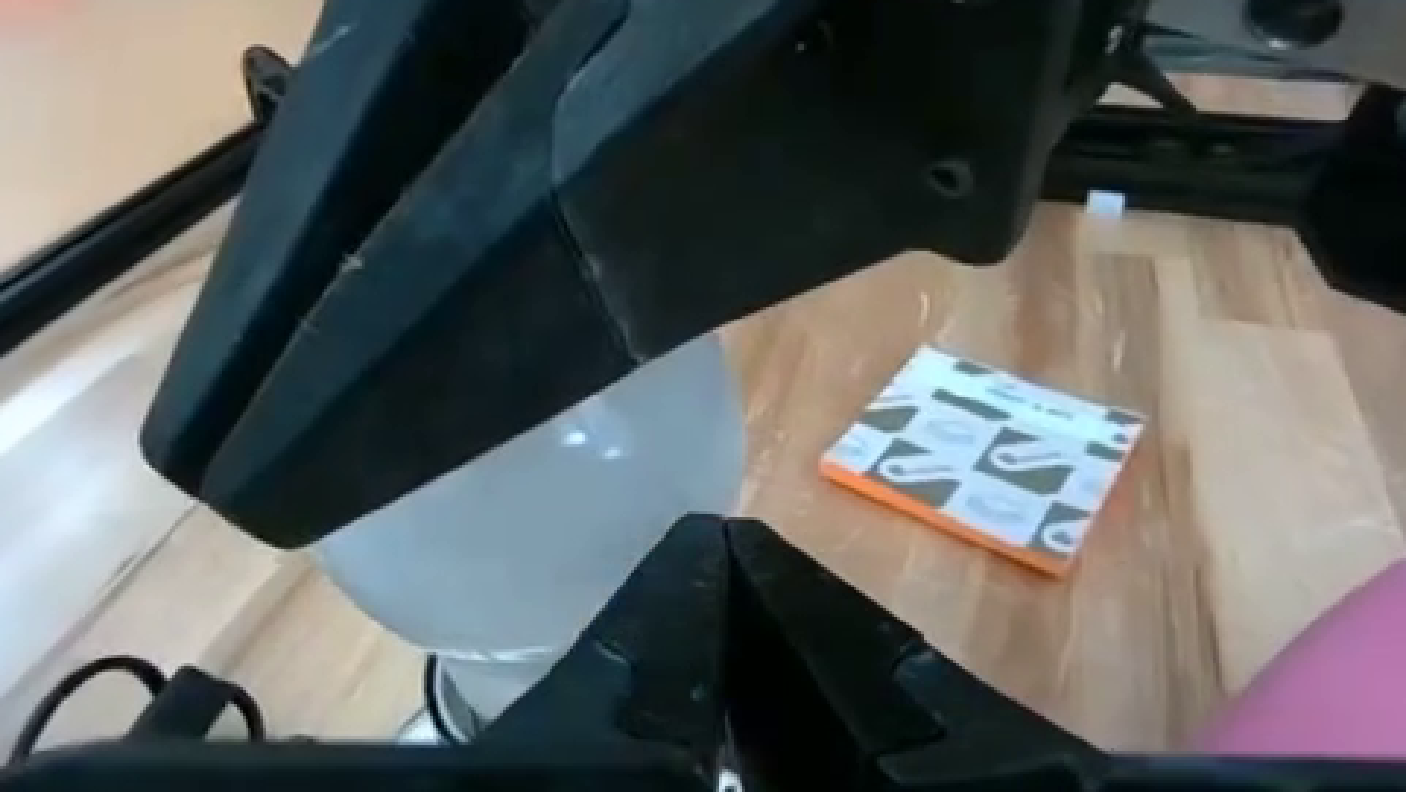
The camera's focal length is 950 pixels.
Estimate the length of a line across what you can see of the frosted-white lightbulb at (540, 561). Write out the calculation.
Actual size ≈ 5.0 cm
Endpoints: (400, 636), (743, 453)
Size in pixels = √((743 - 400)² + (636 - 453)²) = 389 px
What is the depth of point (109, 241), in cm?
43.3
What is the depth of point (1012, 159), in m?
0.087
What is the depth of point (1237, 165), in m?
0.404
